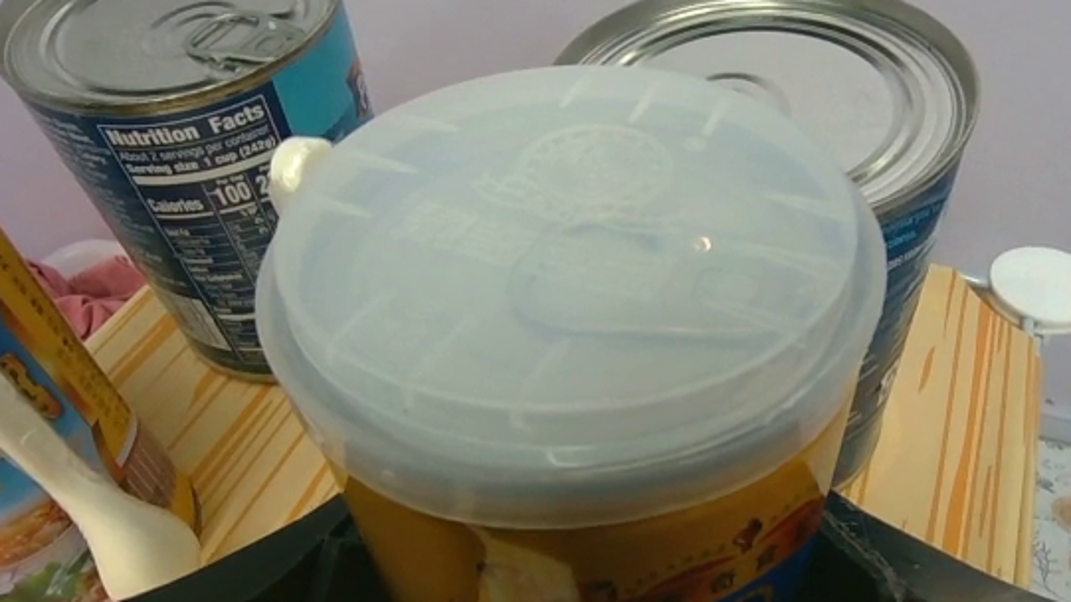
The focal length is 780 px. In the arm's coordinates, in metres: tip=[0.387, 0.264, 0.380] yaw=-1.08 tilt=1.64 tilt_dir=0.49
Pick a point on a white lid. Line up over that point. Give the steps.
White lid: pixel (563, 294)
Where the gripper would land: (591, 468)
Gap right in the picture ≈ 0.006 m, ignoring height (the point only appears left of the landing spot because of the viewpoint)
Gap up in the picture ≈ -0.036 m, ignoring height (the point only appears above the landing spot because of the viewpoint)
Picture right, in the arm's axes = (cos(yaw), sin(yaw)) = (cos(-1.08), sin(-1.08)) = (0.471, -0.882)
Picture up, in the arm's axes = (-sin(yaw), cos(yaw)) = (0.882, 0.471)
Move = gap right × picture right + gap up × picture up = 0.006 × (0.471, -0.882) + (-0.036) × (0.882, 0.471) = (-0.029, -0.022) m
New position = tip + move = (0.387, 0.264) + (-0.029, -0.022) = (0.358, 0.242) m
Distance to move = √((-0.029)² + (-0.022)²) = 0.036 m
Lined up before the move (within 0.02 m)? 0.036 ≥ 0.02, so no
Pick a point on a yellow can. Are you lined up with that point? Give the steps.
Yellow can: pixel (22, 561)
Where the gripper would land: (591, 468)
Gap right in the picture ≈ -0.129 m
Gap up in the picture ≈ -0.004 m
Picture right, in the arm's axes = (cos(yaw), sin(yaw)) = (cos(-1.08), sin(-1.08)) = (0.471, -0.882)
Picture up, in the arm's axes = (-sin(yaw), cos(yaw)) = (0.882, 0.471)
Move = gap right × picture right + gap up × picture up = -0.129 × (0.471, -0.882) + (-0.004) × (0.882, 0.471) = (-0.064, 0.112) m
New position = tip + move = (0.387, 0.264) + (-0.064, 0.112) = (0.323, 0.376) m
Distance to move = √((-0.064)² + 0.112²) = 0.129 m
Lined up (within 0.02 m)? 0.129 ≥ 0.02, so no
